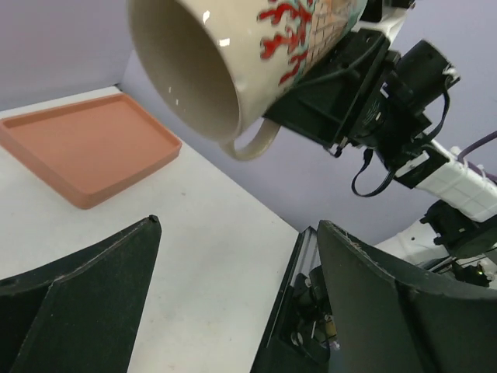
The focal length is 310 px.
Prompt: If two balls were rolled at equal speed straight from the camera, one to the handle at 268,131 and one to the mug at 254,38, which object would be hit later, the mug at 254,38 or the handle at 268,131?
Response: The handle.

Prompt: Would the lens need a longer focus distance for the handle at 268,131 than for the mug at 254,38?
Response: Yes.

